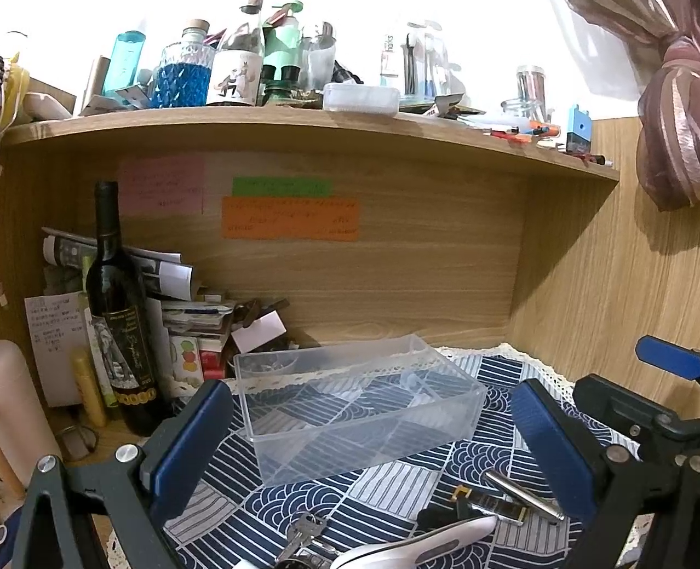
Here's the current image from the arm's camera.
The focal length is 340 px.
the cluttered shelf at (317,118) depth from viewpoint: 25.7 centimetres
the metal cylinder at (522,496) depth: 24.9 centimetres
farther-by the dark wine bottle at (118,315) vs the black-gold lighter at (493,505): 3.8 centimetres
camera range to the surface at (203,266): 47.4 centimetres
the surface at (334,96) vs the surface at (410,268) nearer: the surface at (334,96)
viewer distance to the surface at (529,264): 55.4 centimetres
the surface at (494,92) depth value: 50.8 centimetres
